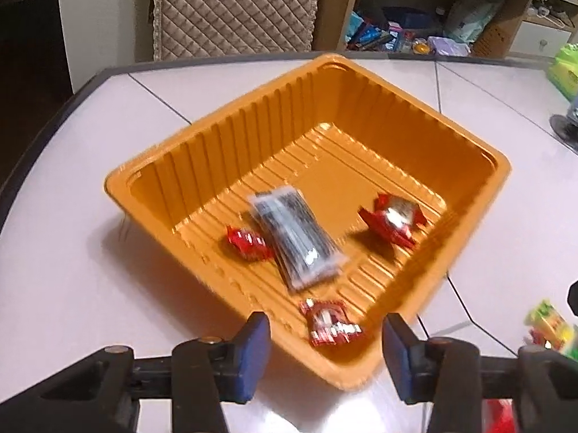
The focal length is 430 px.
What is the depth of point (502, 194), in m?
0.446
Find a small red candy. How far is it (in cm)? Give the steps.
Position in the image: (251, 246)
Edge pixels: (234, 227), (262, 259)
Apparent size = √((262 − 234)² + (259 − 227)²) = 43 px
Actual size ≈ 3.3 cm
Distance = focal length × actual size ÷ apparent size = 430 × 3.3 ÷ 43 = 33.0 cm
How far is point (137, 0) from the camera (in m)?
1.097
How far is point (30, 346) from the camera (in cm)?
24.1
